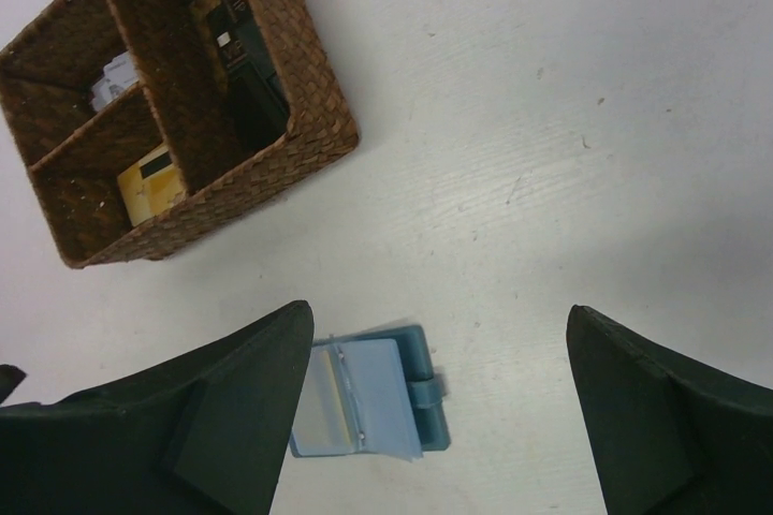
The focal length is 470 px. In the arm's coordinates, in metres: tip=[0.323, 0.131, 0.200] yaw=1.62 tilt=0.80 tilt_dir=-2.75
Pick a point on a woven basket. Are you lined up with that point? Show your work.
Woven basket: pixel (79, 147)
Going straight down, the gripper lands at: (534, 248)
Error right in the image ≈ -0.361 m
Error up in the image ≈ 0.078 m
Image right, in the arm's axes = (cos(yaw), sin(yaw)) = (cos(1.62), sin(1.62)) = (-0.049, 0.999)
Image up, in the arm's axes = (-sin(yaw), cos(yaw)) = (-0.999, -0.049)
Move = error right · image right + error up · image up = -0.361 · (-0.049, 0.999) + 0.078 · (-0.999, -0.049) = (-0.060, -0.364) m
Target = tip + move = (0.323, 0.131) + (-0.060, -0.364) = (0.263, -0.233) m
Length of the move = √((-0.060)² + (-0.364)²) = 0.369 m
Lined up (within 0.02 m)? 0.369 ≥ 0.02, so no
